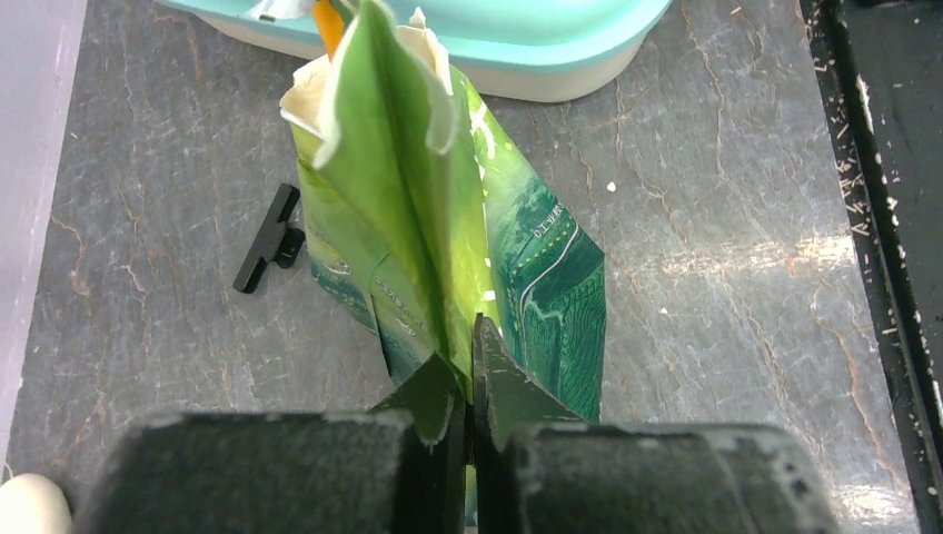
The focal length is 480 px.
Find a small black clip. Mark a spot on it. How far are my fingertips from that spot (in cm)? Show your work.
Where the fingertips would meet: pixel (473, 328), depth: about 14.9 cm
Small black clip: pixel (267, 238), depth: about 40.4 cm
Ahead = object depth - fingertip depth = 40.4 - 14.9 = 25.5 cm
Right of the fingertips: about -17.7 cm
Down from the fingertips: about -4.4 cm
Distance = sqrt(ahead^2 + right^2 + down^2) = sqrt(25.5^2 + (-17.7)^2 + (-4.4)^2) = 31.4 cm
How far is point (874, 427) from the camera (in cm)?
29.0
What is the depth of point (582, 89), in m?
0.35
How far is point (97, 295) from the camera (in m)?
0.45
